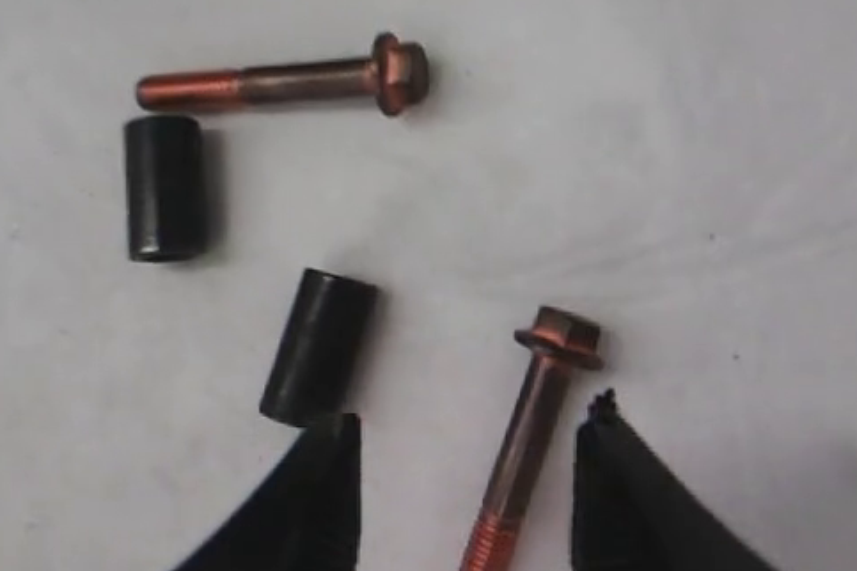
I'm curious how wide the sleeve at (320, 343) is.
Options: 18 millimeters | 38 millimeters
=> 18 millimeters
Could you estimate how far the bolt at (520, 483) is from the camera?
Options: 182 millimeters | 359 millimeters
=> 182 millimeters
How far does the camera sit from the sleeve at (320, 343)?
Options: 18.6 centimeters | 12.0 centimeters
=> 18.6 centimeters
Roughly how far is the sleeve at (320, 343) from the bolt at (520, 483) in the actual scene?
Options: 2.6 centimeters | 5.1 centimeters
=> 5.1 centimeters
